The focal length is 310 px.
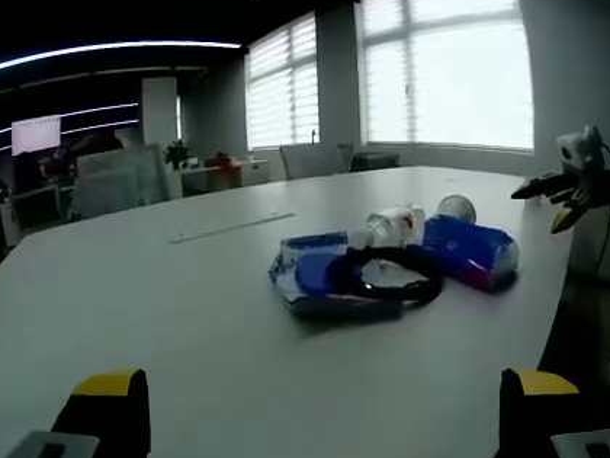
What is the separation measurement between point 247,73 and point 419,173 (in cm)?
417.3

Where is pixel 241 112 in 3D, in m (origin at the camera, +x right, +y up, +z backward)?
(-1.087, 1.929, -4.828)

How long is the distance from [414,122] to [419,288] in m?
2.687

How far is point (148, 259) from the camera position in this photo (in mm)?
474

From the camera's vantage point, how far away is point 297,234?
55.9 cm

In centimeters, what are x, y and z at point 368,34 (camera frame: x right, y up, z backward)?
(62.0, 206.2, -273.3)

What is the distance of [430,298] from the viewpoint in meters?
0.298

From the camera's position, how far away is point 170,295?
1.130 feet

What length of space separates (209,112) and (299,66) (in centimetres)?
283.1

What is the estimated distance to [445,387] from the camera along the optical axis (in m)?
0.176

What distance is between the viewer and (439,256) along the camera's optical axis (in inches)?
13.93

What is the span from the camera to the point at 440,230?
378mm

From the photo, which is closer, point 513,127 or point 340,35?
point 513,127

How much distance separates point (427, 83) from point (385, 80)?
48.7cm

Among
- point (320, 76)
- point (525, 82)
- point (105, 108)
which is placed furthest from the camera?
point (105, 108)

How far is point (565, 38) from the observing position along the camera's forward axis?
1.280m

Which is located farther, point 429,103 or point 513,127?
point 429,103

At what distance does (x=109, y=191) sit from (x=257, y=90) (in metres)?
3.824

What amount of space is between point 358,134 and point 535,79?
1.873 meters

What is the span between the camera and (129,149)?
1.311 metres

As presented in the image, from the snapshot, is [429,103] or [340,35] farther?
[340,35]

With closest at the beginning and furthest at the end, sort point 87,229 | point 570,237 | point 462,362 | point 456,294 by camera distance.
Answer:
point 462,362 < point 456,294 < point 570,237 < point 87,229

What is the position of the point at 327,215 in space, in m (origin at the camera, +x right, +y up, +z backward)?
(0.050, 0.029, -0.691)
